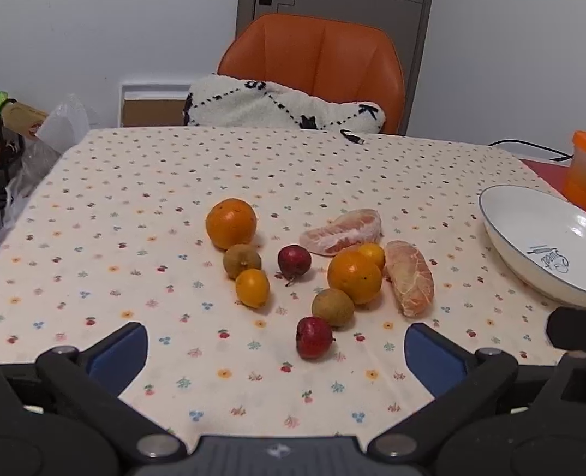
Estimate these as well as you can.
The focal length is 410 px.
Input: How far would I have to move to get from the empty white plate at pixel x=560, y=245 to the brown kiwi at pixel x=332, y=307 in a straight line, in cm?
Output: Roughly 30.9 cm.
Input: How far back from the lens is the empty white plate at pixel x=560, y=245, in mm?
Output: 388 mm, roughly.
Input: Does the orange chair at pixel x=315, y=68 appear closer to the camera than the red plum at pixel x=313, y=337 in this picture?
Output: No.
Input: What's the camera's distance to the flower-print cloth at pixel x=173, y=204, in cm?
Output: Looks like 37.1 cm.
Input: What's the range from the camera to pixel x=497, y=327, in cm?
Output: Approximately 28.0 cm.
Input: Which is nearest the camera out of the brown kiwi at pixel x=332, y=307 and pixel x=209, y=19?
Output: Looks like the brown kiwi at pixel x=332, y=307.
